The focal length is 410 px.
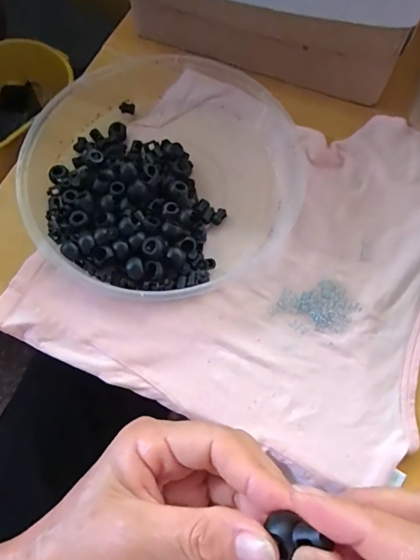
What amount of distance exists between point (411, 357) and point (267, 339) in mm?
113

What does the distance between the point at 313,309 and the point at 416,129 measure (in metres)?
0.211

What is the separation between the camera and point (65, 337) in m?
0.324

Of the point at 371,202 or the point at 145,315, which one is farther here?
the point at 371,202

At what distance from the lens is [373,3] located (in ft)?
1.223

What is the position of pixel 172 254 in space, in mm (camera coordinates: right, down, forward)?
(-29, -20, 323)

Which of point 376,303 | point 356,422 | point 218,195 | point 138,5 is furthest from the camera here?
point 138,5

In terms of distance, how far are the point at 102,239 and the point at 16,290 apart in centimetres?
8.5

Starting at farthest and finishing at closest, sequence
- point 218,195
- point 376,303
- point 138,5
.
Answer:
point 138,5 → point 218,195 → point 376,303

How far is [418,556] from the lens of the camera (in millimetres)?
131

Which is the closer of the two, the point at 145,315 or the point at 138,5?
the point at 145,315

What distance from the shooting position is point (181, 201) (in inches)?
13.57

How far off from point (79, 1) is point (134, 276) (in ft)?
2.341

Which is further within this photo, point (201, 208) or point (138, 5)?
point (138, 5)

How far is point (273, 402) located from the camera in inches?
12.14

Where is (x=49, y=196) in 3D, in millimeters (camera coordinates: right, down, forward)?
(-142, -74, 360)

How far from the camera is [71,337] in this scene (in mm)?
324

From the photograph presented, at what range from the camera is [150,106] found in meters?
0.411

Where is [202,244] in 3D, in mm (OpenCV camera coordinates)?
(-7, -30, 350)

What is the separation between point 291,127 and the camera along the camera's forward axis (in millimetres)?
383

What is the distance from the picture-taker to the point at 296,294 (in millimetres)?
338

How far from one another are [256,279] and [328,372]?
0.306 feet

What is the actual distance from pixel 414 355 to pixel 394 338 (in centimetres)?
1.9
